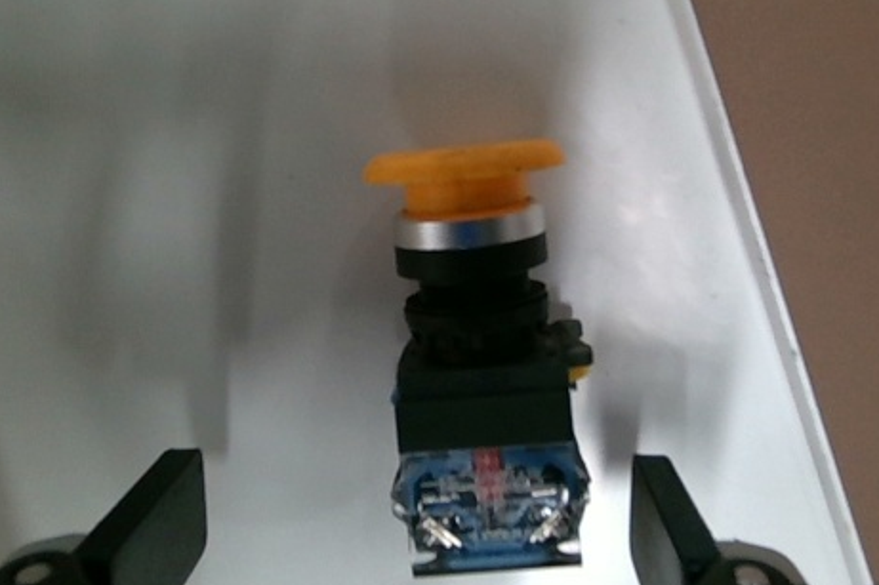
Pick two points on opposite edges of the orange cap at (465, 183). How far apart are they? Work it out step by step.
Real size ≈ 1.4 cm
Endpoints: (462, 145), (469, 217)
Size in the image = sqrt((469 - 462)^2 + (217 - 145)^2) = 72 px
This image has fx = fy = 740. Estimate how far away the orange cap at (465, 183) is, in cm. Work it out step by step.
Depth = focal length * real size / size in the image = 740 * 1.4 / 72 = 14.4 cm
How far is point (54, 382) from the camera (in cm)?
16.7
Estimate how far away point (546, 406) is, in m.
0.14
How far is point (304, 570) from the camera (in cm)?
16.8
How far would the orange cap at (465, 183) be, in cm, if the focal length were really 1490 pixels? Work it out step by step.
Depth = focal length * real size / size in the image = 1490 * 1.4 / 72 = 29.0 cm
